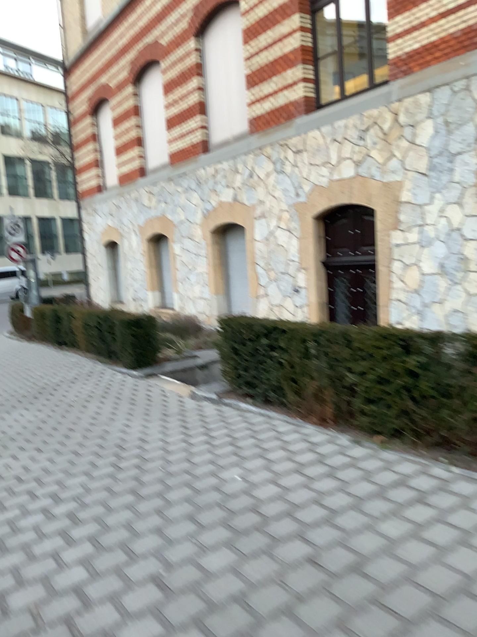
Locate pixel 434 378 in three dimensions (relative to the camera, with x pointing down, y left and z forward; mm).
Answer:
(446, -1320, 3529)

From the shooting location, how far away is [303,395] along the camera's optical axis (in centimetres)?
455

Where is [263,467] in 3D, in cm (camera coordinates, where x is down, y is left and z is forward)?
(105, -17, 354)

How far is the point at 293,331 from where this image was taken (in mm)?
4629

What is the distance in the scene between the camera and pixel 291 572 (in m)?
2.36

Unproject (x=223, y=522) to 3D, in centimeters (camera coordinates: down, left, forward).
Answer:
(115, 8, 287)

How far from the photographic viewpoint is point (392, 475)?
320cm

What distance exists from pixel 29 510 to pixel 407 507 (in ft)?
7.56

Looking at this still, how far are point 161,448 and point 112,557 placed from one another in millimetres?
1573

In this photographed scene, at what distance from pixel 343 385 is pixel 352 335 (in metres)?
0.42

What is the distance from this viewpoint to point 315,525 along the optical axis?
2719mm

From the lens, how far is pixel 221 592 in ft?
7.50

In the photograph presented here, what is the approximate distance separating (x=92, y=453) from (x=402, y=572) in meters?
2.90

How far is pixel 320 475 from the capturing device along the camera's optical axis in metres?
3.33

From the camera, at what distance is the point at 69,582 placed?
8.11 ft

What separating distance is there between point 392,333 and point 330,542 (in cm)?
171

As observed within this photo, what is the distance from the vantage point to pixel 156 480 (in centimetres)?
356

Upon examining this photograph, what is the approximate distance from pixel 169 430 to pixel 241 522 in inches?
74.3
